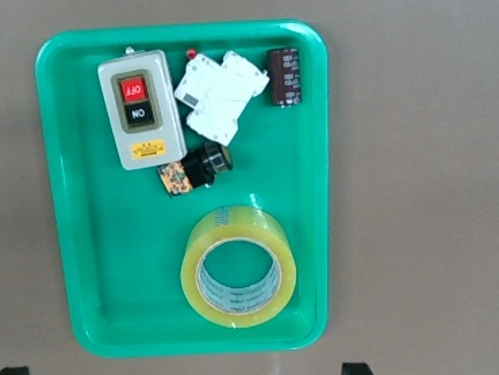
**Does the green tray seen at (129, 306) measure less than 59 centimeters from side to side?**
Yes.

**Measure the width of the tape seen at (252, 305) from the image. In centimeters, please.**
10.8 centimeters.

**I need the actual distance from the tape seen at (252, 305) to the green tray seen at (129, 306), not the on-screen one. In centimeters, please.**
13.8 centimeters.

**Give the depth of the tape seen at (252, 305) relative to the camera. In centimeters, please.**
52.5 centimeters.

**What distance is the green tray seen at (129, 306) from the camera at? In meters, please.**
0.568 meters.

